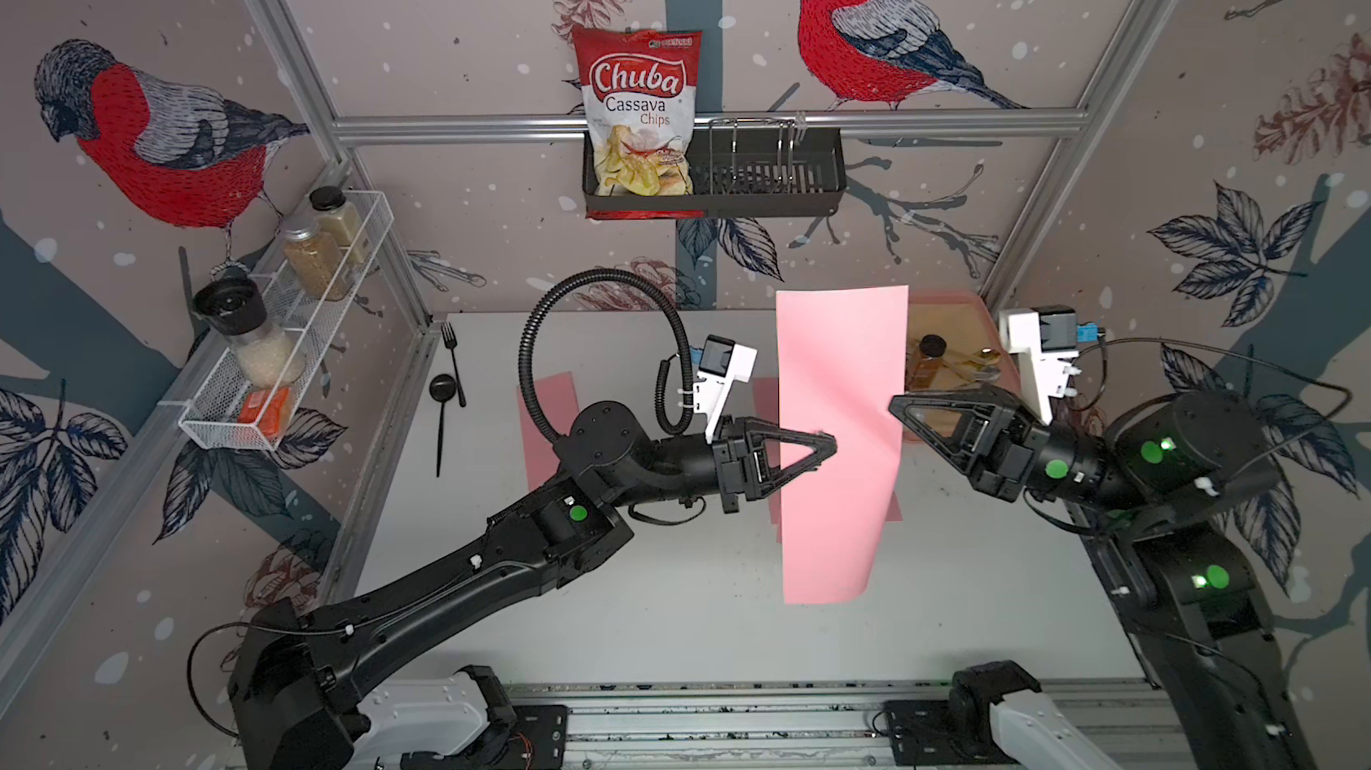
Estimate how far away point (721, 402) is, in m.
0.517
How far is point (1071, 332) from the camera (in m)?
0.440
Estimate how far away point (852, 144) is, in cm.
102.3
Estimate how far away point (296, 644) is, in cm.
44.4
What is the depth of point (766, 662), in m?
0.814
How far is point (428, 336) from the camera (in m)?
1.242
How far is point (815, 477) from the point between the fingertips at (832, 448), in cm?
3.0
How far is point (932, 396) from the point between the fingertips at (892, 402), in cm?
3.1
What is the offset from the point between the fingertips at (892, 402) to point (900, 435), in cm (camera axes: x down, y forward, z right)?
2.9, 1.0, 1.1
